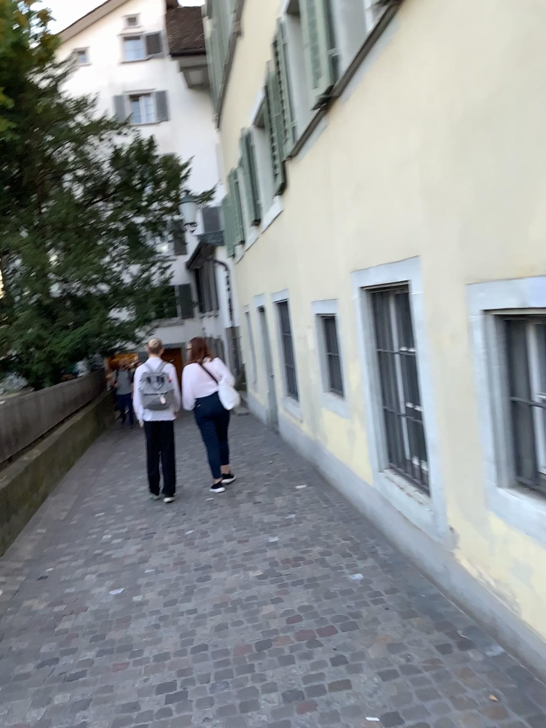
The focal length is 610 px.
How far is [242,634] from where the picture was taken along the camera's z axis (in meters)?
3.20

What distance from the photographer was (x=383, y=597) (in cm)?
339

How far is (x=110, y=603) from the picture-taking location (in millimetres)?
3877

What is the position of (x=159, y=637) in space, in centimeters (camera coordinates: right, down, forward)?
(-62, 154, 331)

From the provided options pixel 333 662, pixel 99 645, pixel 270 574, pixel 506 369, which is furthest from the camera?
pixel 270 574

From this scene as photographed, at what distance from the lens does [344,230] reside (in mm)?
4492

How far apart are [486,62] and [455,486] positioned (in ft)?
6.42

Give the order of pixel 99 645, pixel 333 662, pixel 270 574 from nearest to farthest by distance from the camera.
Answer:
pixel 333 662
pixel 99 645
pixel 270 574

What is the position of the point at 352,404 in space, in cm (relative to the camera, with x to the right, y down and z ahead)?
(65, 39, 489)

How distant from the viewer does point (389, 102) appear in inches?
132

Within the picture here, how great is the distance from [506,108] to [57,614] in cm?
374

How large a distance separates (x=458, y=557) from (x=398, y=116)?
2.35 metres

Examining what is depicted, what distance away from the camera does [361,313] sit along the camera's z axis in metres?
4.47

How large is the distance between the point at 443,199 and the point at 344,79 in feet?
6.13

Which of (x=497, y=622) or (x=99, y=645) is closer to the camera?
(x=497, y=622)

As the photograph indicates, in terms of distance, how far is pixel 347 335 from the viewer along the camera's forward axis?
4855 millimetres

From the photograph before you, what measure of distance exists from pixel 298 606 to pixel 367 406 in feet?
5.23

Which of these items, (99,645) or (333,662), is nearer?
(333,662)

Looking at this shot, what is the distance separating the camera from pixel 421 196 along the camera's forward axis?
307 cm

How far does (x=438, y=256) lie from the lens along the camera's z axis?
9.64 feet

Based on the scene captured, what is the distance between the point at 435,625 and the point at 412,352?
60.4 inches

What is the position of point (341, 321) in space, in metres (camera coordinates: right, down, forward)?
(0.57, -0.29, 4.98)
